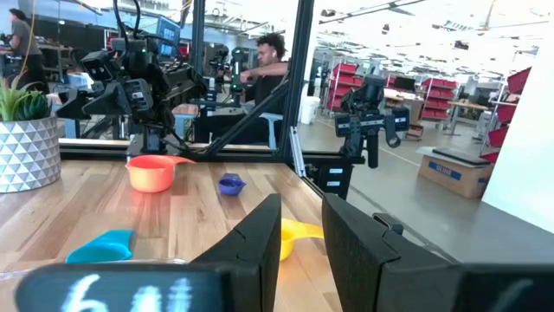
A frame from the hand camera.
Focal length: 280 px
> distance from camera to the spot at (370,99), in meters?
From where the picture was taken, the spot at (370,99) is about 0.831 meters away.
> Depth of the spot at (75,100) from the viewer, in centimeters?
Along the camera's viewing axis, the spot at (75,100) is 50.6 centimeters out.
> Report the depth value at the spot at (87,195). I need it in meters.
The spot at (87,195) sits 0.510 meters from the camera.
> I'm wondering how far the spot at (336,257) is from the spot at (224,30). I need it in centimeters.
The spot at (224,30) and the spot at (336,257) are 501.8 centimeters apart.
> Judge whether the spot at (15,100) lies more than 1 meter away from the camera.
No
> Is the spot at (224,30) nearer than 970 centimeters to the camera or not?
Yes
